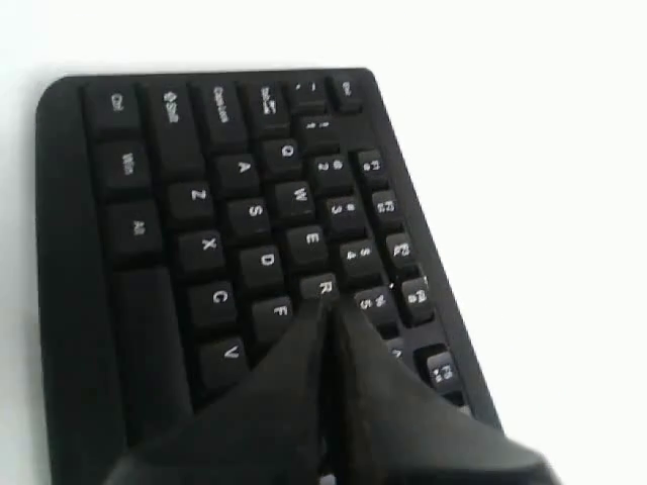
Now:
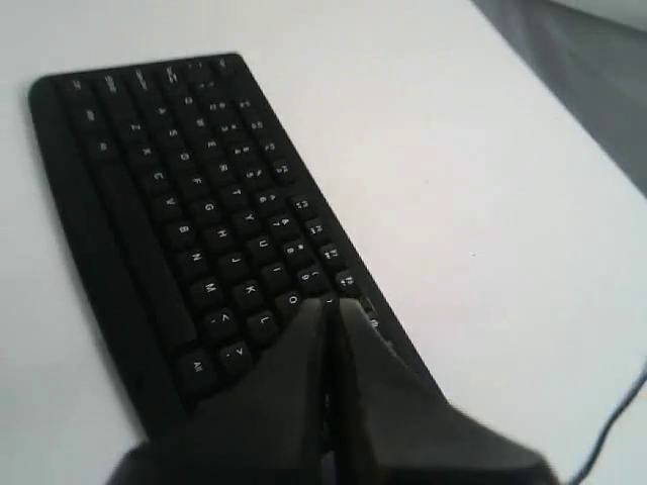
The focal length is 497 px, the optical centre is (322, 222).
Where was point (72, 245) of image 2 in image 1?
[53, 415]
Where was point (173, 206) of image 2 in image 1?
[236, 360]
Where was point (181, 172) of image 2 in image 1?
[259, 288]
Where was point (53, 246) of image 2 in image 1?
[23, 401]
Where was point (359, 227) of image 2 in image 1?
[512, 391]
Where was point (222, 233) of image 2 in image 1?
hidden
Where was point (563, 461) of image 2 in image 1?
out of view
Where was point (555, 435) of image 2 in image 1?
out of view
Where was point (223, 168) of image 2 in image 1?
[328, 286]
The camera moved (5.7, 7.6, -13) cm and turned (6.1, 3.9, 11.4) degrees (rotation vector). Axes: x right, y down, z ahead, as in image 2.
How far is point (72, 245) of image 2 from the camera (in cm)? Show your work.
In image 1: (53, 415)
Lens distortion: small
Without the rotation = (53, 415) rotated by (-6.1, -3.9, -11.4) degrees = (45, 547)
Disparity in y = 547 - 245 = 302 px
Pixels from centre = 547 - 222 = 325 px
Depth = (focal length * move down - pixels from centre * move ahead) / disparity = (497 * 7.6 - 325 * (-13)) / 302 = (3777.2 - (-4225)) / 302 = 8002.2 / 302 = 26.5 cm
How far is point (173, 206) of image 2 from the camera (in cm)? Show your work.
In image 1: (236, 360)
Lens distortion: small
Without the rotation = (236, 360) rotated by (-6.1, -3.9, -11.4) degrees = (233, 440)
Disparity in y = 440 - 206 = 234 px
Pixels from centre = 440 - 222 = 218 px
Depth = (focal length * move down - pixels from centre * move ahead) / disparity = (497 * 7.6 - 218 * (-13)) / 234 = (3777.2 - (-2834)) / 234 = 6611.2 / 234 = 28.3 cm
